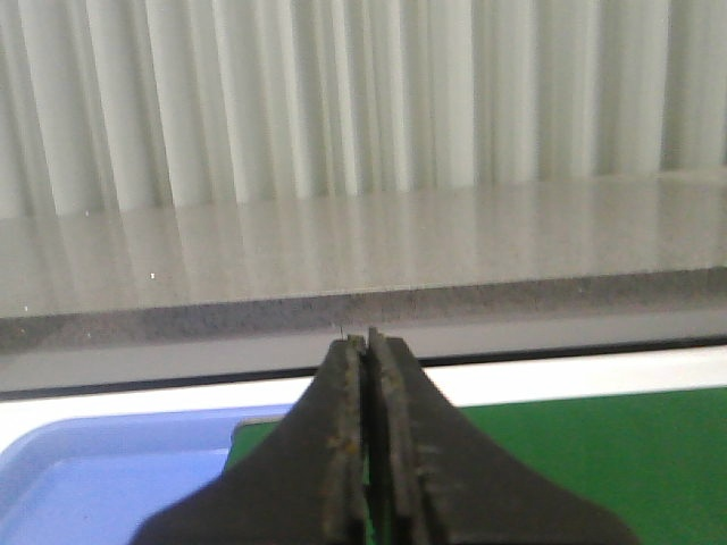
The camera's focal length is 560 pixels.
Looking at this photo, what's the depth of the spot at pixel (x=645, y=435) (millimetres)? 348 millimetres
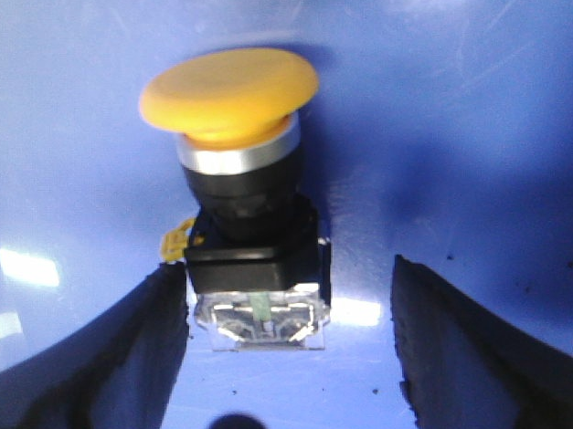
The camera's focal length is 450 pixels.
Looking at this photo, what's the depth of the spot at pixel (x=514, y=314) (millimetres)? 146 millimetres
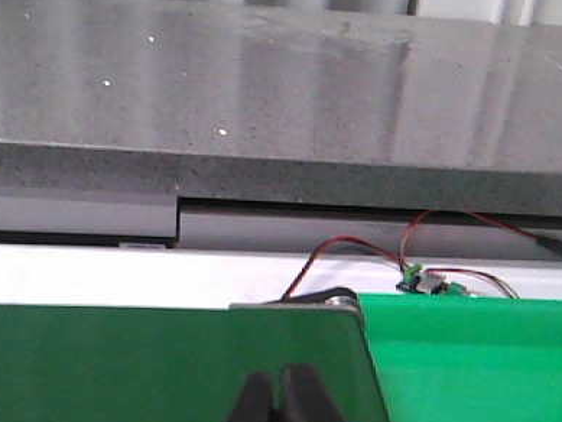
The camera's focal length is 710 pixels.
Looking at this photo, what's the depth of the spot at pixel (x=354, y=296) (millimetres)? 425 millimetres
